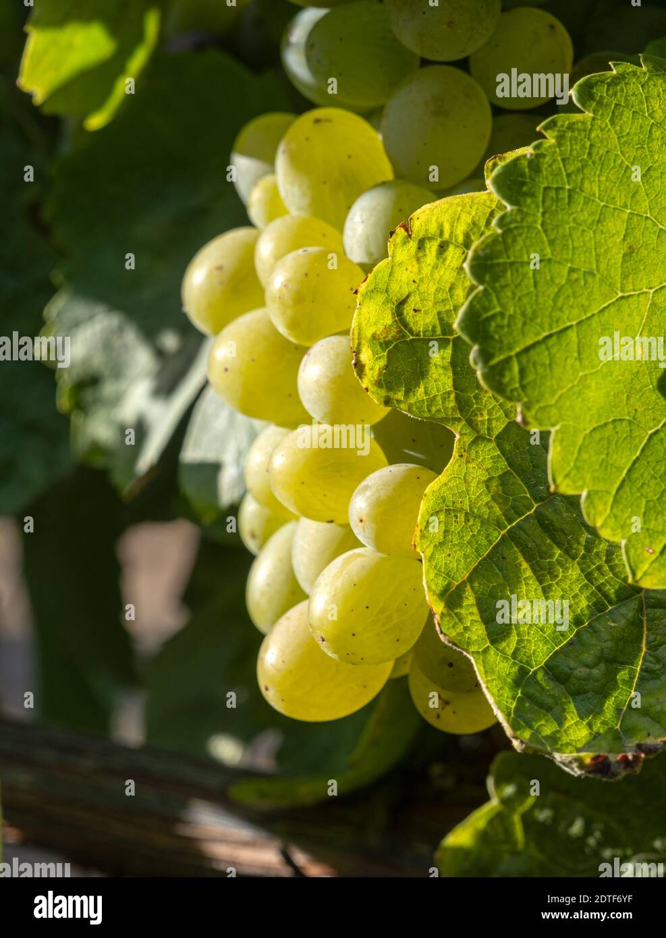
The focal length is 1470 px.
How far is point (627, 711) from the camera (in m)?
0.20
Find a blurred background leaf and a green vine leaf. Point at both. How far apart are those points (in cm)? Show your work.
Blurred background leaf: at (148, 226), depth ≈ 30.5 cm
Green vine leaf: at (425, 318), depth ≈ 19.7 cm
Offset across the image ≈ 5.9 cm
Depth offset = 30.5 - 19.7 = 10.8 cm
Distance = √(offset across the image² + depth offset²) = √(5.9² + 10.8²) = 12.3 cm
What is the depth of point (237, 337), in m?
0.23
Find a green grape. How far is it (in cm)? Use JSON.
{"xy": [312, 673], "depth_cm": 22.0}
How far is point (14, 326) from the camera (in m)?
0.34
